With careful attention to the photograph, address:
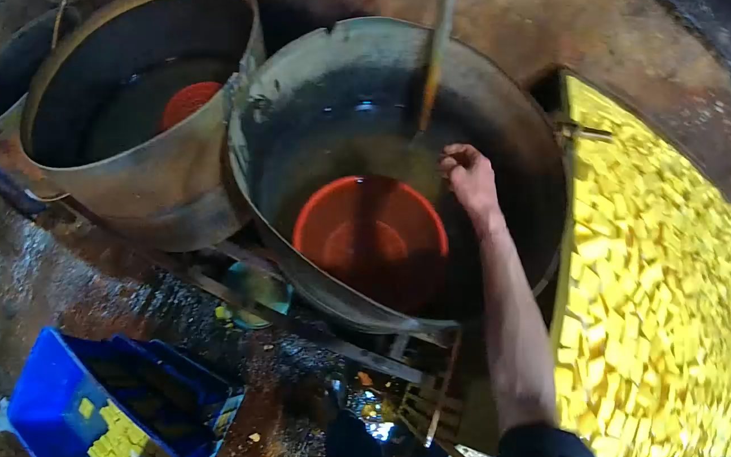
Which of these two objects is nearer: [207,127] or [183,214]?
[207,127]

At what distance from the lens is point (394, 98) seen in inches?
33.68

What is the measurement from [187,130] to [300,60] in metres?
0.282

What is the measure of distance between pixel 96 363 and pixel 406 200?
0.815 meters

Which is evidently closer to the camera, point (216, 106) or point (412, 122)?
point (216, 106)

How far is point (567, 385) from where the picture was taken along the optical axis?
518mm

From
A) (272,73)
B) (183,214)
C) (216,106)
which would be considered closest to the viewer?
(216,106)

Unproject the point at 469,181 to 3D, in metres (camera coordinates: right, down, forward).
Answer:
(0.139, -0.062, 0.447)

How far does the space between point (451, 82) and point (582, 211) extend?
0.417 m

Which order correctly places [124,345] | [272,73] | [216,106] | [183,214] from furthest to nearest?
[124,345] → [183,214] → [272,73] → [216,106]

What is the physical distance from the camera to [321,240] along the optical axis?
0.753 metres

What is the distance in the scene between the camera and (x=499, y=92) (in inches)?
26.31

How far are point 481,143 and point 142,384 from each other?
102.7cm

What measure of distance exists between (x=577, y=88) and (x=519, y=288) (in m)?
0.777

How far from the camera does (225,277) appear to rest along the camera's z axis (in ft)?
4.221

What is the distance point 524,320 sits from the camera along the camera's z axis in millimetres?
357

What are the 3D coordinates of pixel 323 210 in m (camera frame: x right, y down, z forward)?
(-0.087, -0.037, 0.718)

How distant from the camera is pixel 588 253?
0.640 m

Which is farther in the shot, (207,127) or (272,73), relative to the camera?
(272,73)

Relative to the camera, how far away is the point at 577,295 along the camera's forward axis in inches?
23.37

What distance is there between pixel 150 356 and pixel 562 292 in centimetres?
100.9

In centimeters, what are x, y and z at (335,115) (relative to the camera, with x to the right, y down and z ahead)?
(-7.1, -28.3, 84.4)

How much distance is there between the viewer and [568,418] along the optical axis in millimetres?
497
